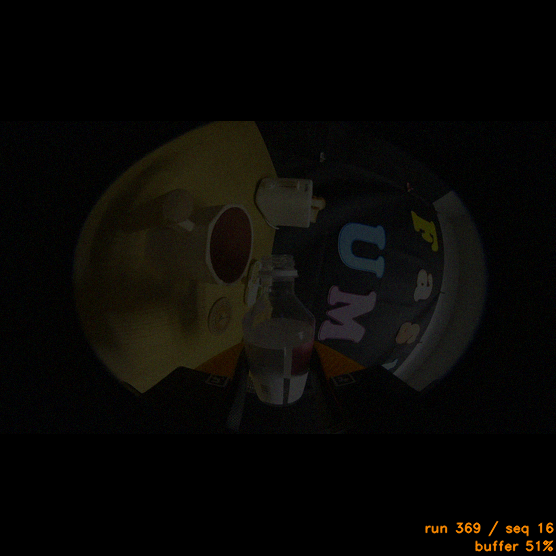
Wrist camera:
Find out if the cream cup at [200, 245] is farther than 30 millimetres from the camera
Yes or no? yes
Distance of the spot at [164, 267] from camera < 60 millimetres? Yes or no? no
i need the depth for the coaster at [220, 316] 244 millimetres
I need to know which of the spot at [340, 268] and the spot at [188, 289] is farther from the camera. the spot at [340, 268]
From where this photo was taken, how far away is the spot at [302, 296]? 718 millimetres
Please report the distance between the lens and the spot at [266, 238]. 536 millimetres
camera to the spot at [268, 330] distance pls 93 millimetres
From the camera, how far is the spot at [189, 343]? 163 millimetres
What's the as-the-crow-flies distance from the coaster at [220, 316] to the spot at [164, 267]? 173 millimetres
